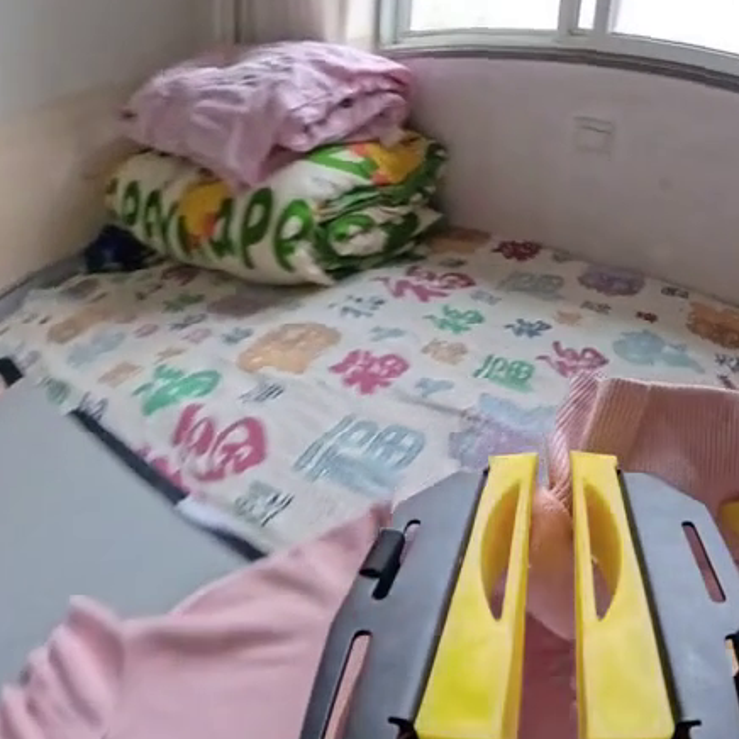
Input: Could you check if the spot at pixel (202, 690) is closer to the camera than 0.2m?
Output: No.
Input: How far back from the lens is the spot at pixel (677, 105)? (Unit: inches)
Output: About 39.9in.
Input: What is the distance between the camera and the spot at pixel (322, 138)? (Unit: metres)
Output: About 1.295m.
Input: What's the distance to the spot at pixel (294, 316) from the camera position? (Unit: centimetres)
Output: About 120.8cm.
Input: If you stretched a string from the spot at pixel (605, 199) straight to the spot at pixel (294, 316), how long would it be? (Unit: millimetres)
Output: About 948mm.
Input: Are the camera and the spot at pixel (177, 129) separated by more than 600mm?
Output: Yes.
